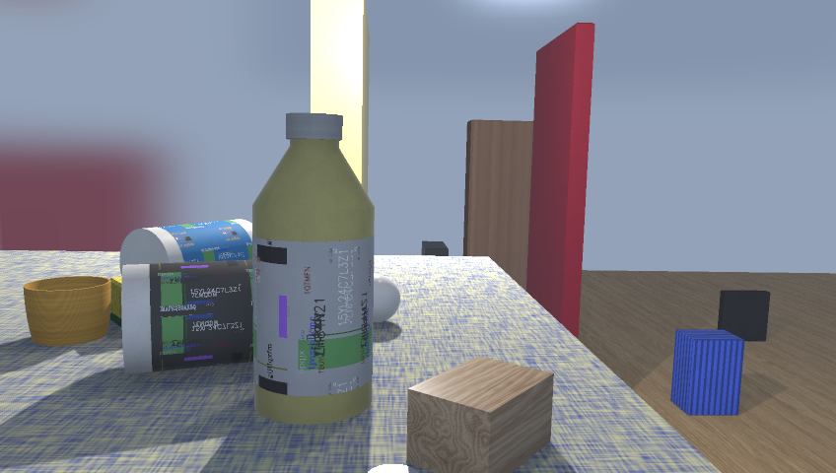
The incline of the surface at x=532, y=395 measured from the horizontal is 90 deg.
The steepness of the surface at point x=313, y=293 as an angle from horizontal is 90 deg.
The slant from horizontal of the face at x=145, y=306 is 65 deg.
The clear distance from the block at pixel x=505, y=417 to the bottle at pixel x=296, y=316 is 5.2 cm.
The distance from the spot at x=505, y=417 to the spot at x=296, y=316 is 11.5 cm.
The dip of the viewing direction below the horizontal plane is 7 deg.
